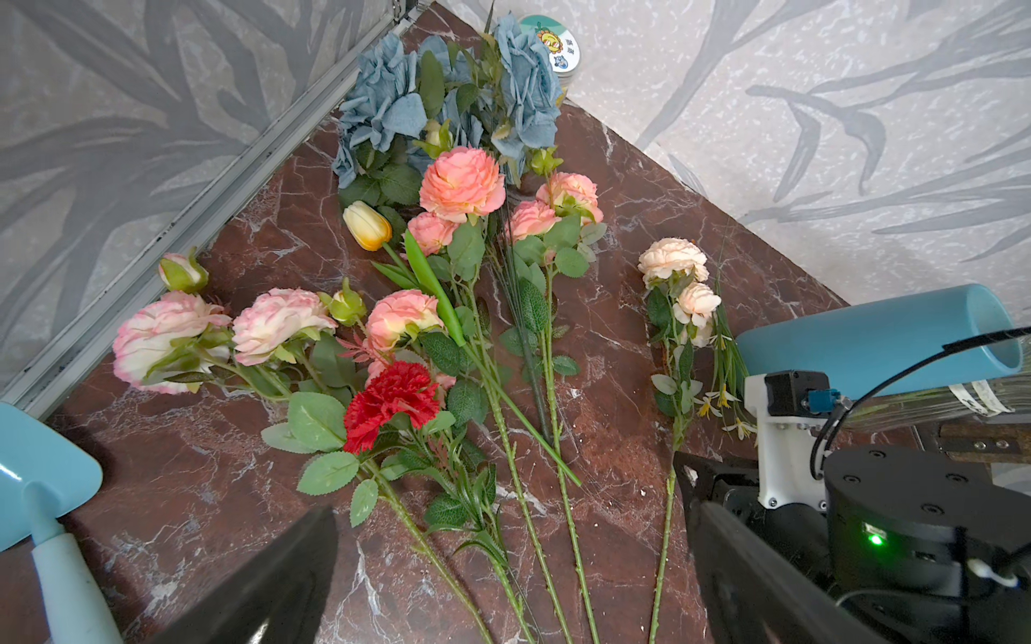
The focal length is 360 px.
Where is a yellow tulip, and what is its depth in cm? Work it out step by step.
Location: (367, 224)
Endpoints: (348, 206), (383, 243)
Apparent span = sqrt((383 - 348)^2 + (243 - 206)^2) = 51 px
Actual span: about 4.5 cm
Distance from the camera = focal length * actual span / apparent span = 360 * 4.5 / 51 = 31.8 cm
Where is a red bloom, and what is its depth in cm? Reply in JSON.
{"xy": [403, 390], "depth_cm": 25.0}
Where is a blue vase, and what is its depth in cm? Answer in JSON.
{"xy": [861, 343], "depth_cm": 34.3}
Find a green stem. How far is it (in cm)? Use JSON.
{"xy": [370, 466], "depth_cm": 27.6}
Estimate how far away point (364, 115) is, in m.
0.32
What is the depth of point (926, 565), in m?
0.15
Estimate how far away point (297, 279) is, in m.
0.34
